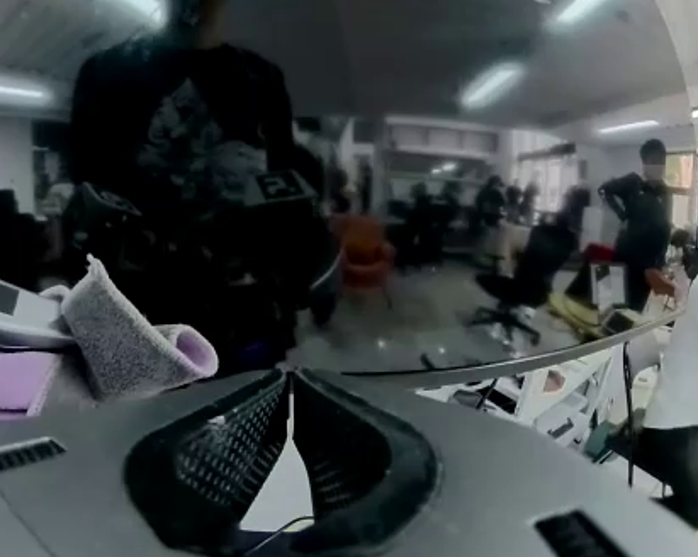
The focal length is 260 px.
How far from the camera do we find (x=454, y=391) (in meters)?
0.868

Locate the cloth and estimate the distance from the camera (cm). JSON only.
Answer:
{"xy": [124, 338], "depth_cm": 9.7}

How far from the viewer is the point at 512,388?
0.883 m

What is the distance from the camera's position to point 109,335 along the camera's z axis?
94 mm

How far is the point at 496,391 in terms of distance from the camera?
916 millimetres

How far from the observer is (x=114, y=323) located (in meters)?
0.094

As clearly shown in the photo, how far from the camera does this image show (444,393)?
2.828 feet
